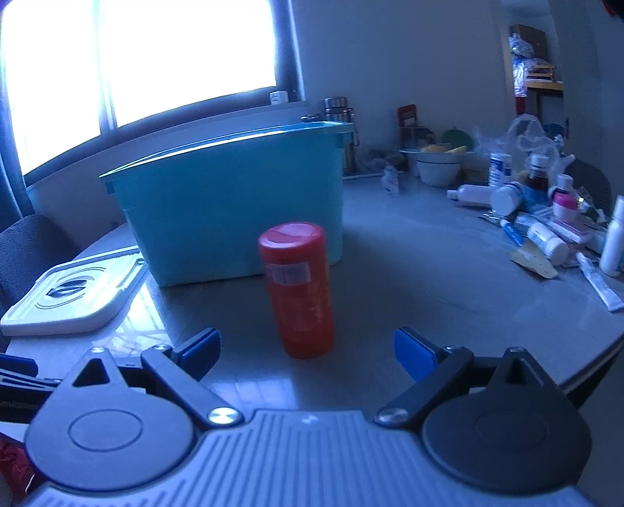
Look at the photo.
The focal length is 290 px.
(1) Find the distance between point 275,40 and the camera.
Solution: 76.3 cm
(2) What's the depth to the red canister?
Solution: 20.0 cm
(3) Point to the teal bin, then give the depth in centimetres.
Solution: 230,203, 30.1 cm
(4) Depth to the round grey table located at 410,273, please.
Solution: 32.9 cm
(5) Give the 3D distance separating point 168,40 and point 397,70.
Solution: 82.8 cm
